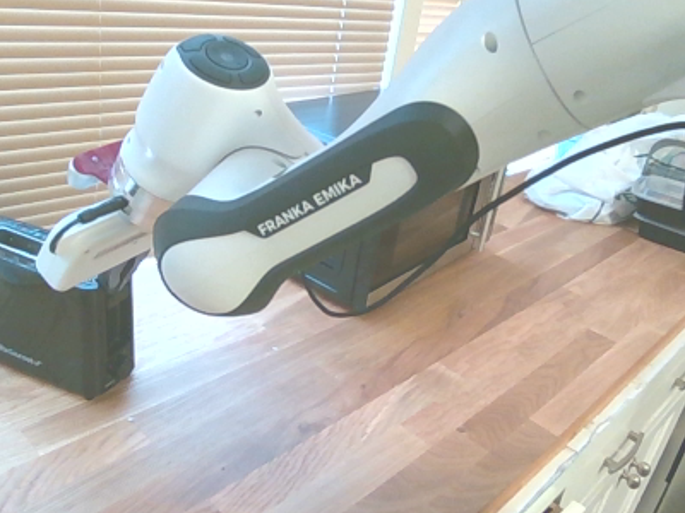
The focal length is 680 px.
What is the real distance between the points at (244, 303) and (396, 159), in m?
0.16
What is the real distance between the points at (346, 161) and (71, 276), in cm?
31.8
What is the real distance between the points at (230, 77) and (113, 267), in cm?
28.1
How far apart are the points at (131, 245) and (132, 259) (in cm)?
6.1
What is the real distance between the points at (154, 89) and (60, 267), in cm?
18.2
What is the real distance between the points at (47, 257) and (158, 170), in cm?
13.3
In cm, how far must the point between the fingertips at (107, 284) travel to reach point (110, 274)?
4.9
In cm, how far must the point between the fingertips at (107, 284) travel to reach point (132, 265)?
5.3
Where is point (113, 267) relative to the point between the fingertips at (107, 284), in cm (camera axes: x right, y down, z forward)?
2.8, -2.1, -6.0
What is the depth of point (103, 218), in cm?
58.3
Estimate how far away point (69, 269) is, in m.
0.58
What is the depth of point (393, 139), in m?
0.39
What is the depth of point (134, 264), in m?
0.71
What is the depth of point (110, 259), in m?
0.63
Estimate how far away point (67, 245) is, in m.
0.57
